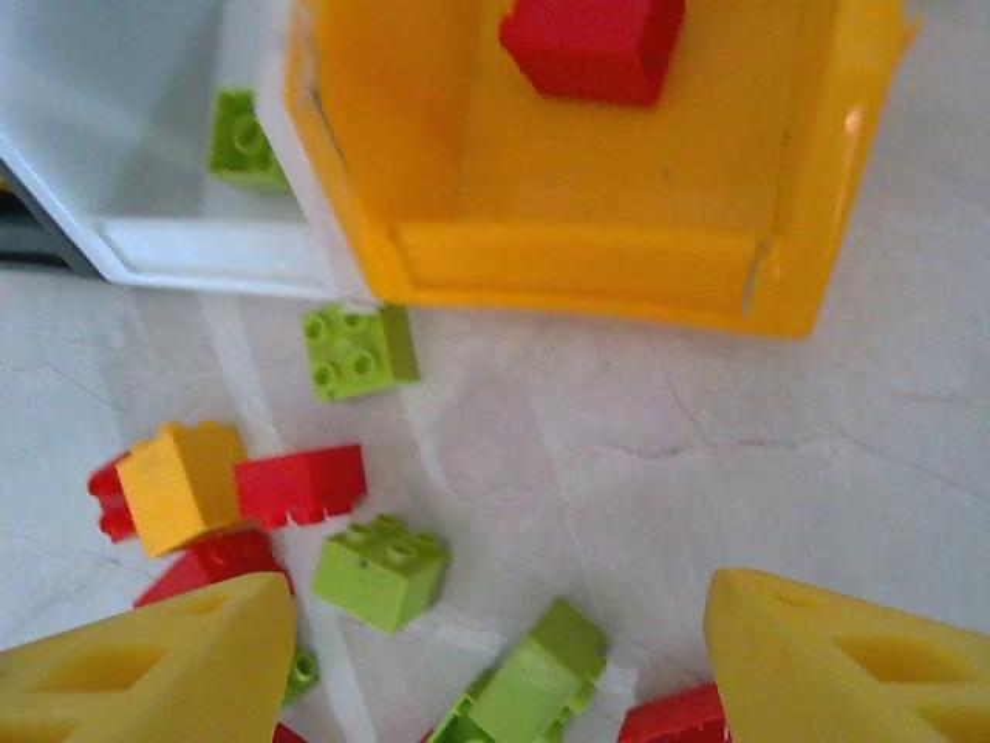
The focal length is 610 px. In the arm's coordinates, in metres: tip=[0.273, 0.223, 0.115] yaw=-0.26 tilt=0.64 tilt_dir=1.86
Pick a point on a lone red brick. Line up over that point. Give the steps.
Lone red brick: at (597, 45)
Going straight down, the gripper lands at: (616, 509)
Error right in the image ≈ 0.007 m, after correcting for the viewing angle (in raw pixels, the point is left of the landing spot)
Error up in the image ≈ 0.124 m
Image right, in the arm's axes = (cos(yaw), sin(yaw)) = (cos(-0.26), sin(-0.26)) = (0.966, -0.257)
Image up, in the arm's axes = (-sin(yaw), cos(yaw)) = (0.257, 0.966)
Move = error right * image right + error up * image up = 0.007 * (0.966, -0.257) + 0.124 * (0.257, 0.966) = (0.039, 0.118) m
New position = tip + move = (0.273, 0.223) + (0.039, 0.118) = (0.312, 0.341) m
Length of the move = sqrt(0.039^2 + 0.118^2) = 0.124 m
Lined up before moving (within 0.02 m)? 0.124 >= 0.02, so no
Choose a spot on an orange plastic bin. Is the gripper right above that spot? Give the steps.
Orange plastic bin: at (571, 270)
Going straight down, the gripper lands at: (616, 509)
Error right in the image ≈ -0.002 m
Error up in the image ≈ 0.066 m
Image right, in the arm's axes = (cos(yaw), sin(yaw)) = (cos(-0.26), sin(-0.26)) = (0.966, -0.257)
Image up, in the arm's axes = (-sin(yaw), cos(yaw)) = (0.257, 0.966)
Move = error right * image right + error up * image up = -0.002 * (0.966, -0.257) + 0.066 * (0.257, 0.966) = (0.015, 0.064) m
New position = tip + move = (0.273, 0.223) + (0.015, 0.064) = (0.288, 0.287) m
Length of the move = sqrt(0.015^2 + 0.064^2) = 0.066 m
Lined up (within 0.02 m)? 0.066 >= 0.02, so no
